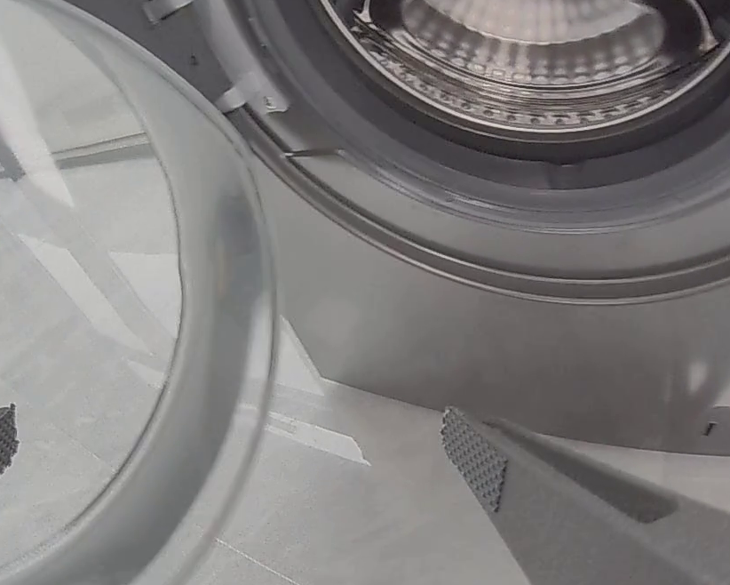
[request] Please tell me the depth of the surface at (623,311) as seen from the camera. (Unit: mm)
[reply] The camera sees the surface at (623,311) at a depth of 313 mm.
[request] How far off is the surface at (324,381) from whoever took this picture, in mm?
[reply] Along the camera's viewing axis, the surface at (324,381) is 645 mm out.
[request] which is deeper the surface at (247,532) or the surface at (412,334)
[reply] From the camera's viewpoint, the farther of the surface at (247,532) and the surface at (412,334) is the surface at (247,532).
